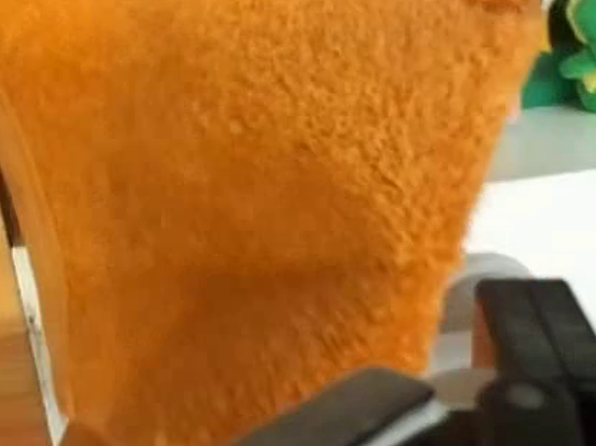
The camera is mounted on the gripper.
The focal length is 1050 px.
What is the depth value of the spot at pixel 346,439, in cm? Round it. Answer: 11 centimetres from the camera.
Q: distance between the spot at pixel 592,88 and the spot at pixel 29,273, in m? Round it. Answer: Somewhere around 0.22 metres.
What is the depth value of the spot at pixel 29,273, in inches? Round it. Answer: It's roughly 14 inches from the lens.
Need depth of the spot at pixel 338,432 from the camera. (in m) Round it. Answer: 0.12 metres, roughly.
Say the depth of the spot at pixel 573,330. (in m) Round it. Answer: Looks like 0.14 metres.
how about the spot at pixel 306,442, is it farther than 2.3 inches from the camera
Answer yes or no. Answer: yes
